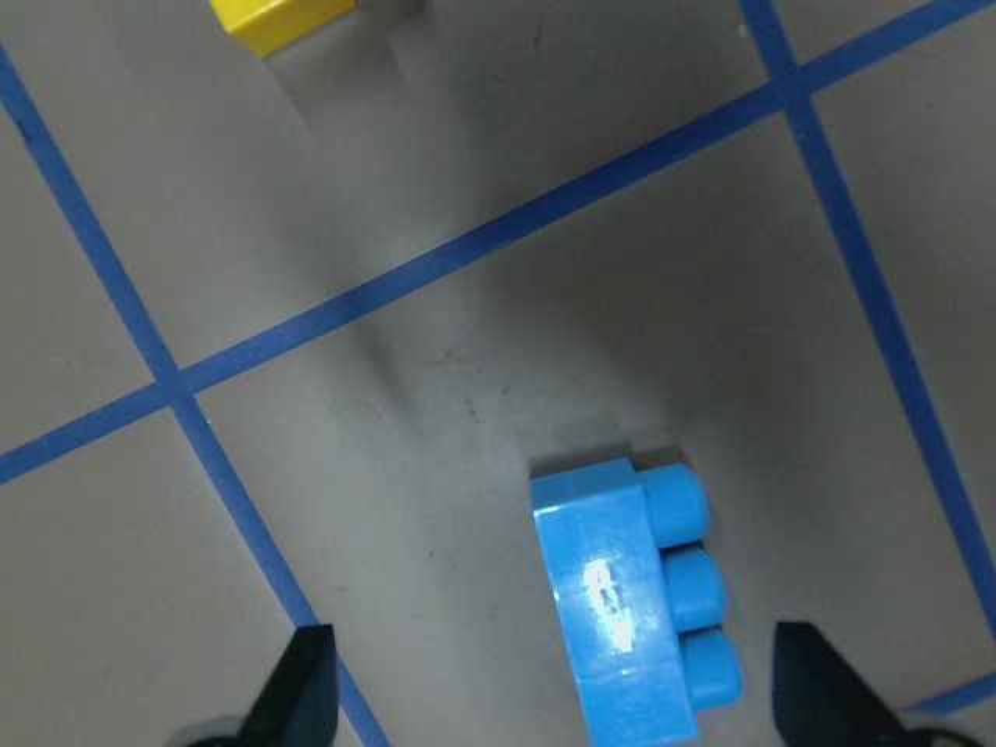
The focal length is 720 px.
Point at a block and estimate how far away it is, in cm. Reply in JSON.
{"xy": [655, 662], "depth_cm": 24.3}
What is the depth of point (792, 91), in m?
0.236
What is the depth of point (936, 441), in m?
0.257
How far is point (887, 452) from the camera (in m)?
0.258
